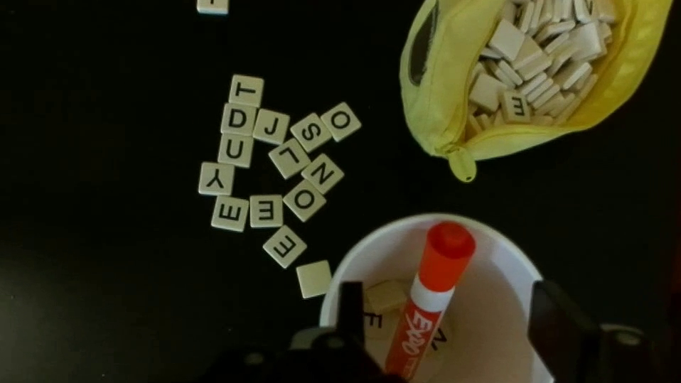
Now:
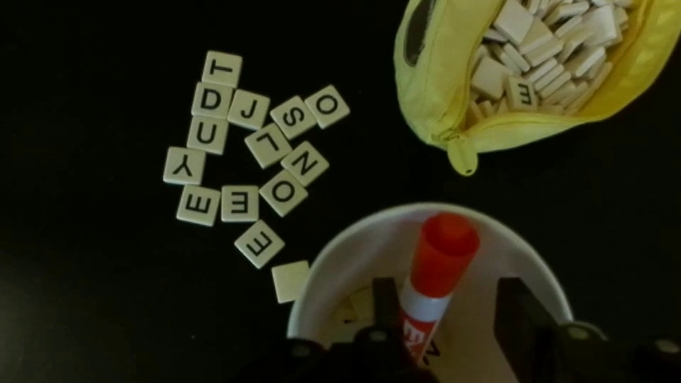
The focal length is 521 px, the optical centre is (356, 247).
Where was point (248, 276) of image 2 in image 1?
[275, 275]
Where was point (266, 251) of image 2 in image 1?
[290, 253]
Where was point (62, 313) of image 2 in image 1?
[114, 311]
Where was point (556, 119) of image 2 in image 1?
[546, 129]
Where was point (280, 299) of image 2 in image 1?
[304, 295]
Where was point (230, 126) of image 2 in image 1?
[255, 142]
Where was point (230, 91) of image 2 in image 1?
[254, 110]
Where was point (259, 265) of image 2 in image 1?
[285, 265]
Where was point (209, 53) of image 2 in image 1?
[234, 77]
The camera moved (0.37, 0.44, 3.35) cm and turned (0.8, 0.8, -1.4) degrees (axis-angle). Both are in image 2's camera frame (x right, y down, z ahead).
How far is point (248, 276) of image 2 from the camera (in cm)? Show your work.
In image 1: (275, 275)
Lens distortion: small
Without the rotation = (275, 275) rotated by (-0.8, -0.8, 1.4) degrees = (267, 280)
Disparity in x = 267 - 248 = 19 px
Pixels from centre = 267 - 356 = -89 px
Depth = (focal length × move right - pixels from centre × move ahead) / disparity = (521 × 0.37 - (-89) × 3.35) / 19 = (192.77 - (-298.15)) / 19 = 490.92 / 19 = 25.8 cm
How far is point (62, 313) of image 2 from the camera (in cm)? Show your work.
In image 1: (114, 311)
Lens distortion: small
Without the rotation = (114, 311) rotated by (-0.8, -0.8, 1.4) degrees = (103, 313)
Disparity in x = 103 - 62 = 41 px
Pixels from centre = 103 - 356 = -253 px
Depth = (focal length × move right - pixels from centre × move ahead) / disparity = (521 × 0.37 - (-253) × 3.35) / 41 = (192.77 - (-847.55)) / 41 = 1040.32 / 41 = 25.4 cm
